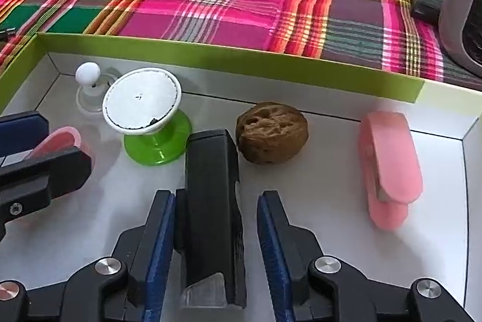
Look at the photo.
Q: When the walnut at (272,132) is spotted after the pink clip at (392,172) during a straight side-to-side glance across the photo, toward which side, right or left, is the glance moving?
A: left
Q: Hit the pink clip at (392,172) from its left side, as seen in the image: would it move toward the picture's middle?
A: no
